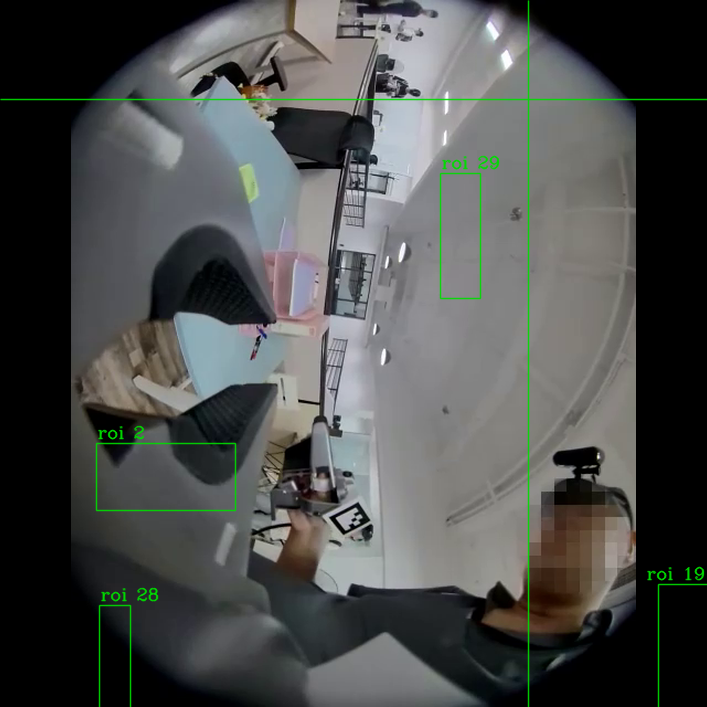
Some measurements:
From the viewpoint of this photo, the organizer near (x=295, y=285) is 0.50 m away.
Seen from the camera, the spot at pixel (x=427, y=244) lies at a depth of 4.19 m.
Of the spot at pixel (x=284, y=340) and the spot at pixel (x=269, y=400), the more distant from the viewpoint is the spot at pixel (x=284, y=340).
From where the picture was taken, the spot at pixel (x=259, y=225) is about 0.52 m away.
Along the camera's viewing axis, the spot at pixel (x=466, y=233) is 2.76 m out.
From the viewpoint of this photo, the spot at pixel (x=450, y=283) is 3.60 m away.
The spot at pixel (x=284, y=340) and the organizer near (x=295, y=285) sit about 0.68 m from each other.
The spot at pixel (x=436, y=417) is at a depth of 3.74 m.
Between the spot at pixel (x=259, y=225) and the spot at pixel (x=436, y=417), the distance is 4.50 m.
